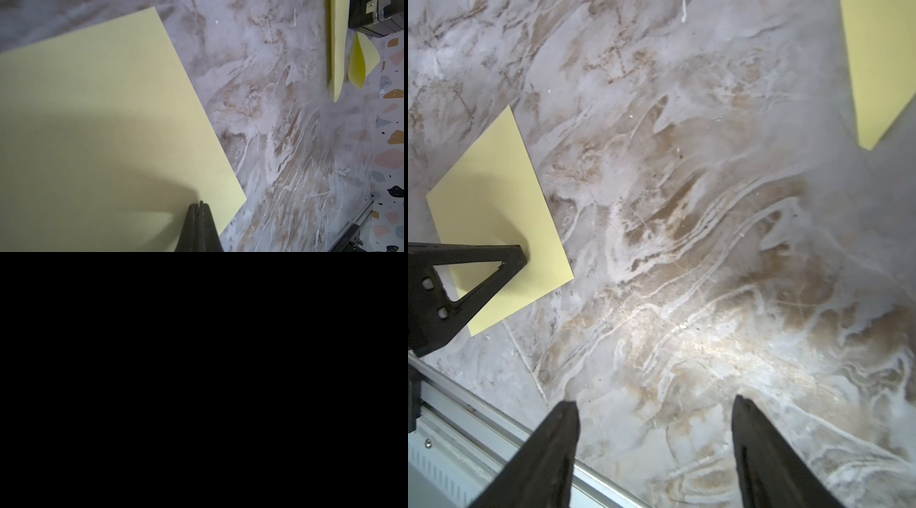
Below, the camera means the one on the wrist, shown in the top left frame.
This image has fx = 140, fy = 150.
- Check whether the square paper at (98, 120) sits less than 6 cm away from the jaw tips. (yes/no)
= no
